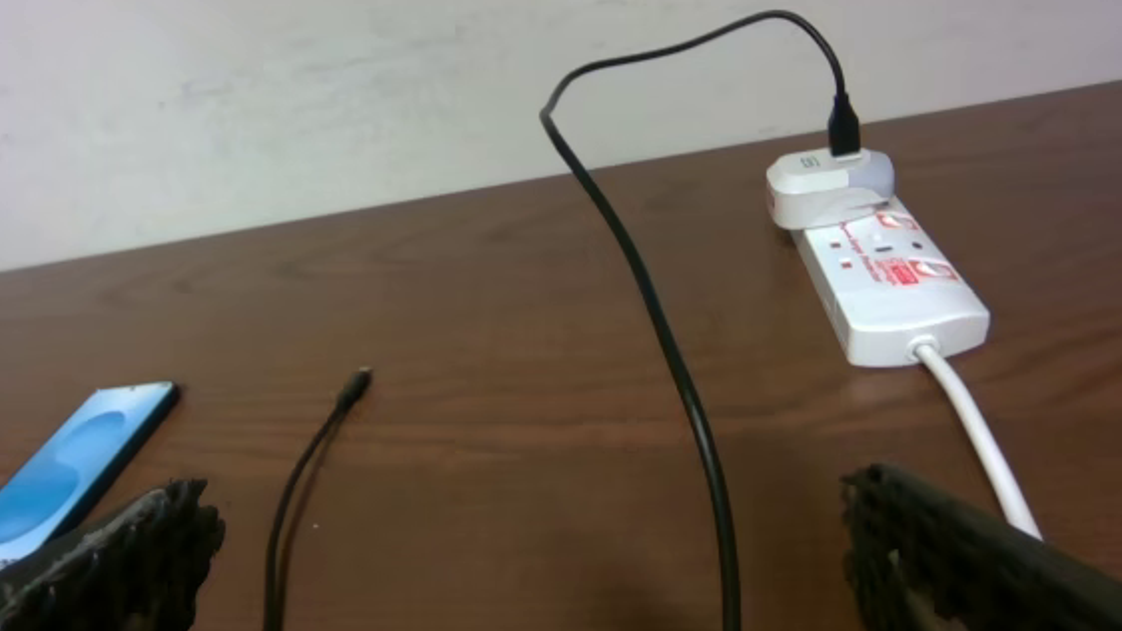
Does a 3 cm opening suffice to grasp the small white plug near column 827, row 190 across its width? Answer yes or no. No.
What is the maximum extent of the small white plug near column 827, row 190, in centimetres? Roughly 7.0 cm.
What's the distance from my viewpoint to the small white plug near column 827, row 190, in centimetres? Roughly 38.0 cm.
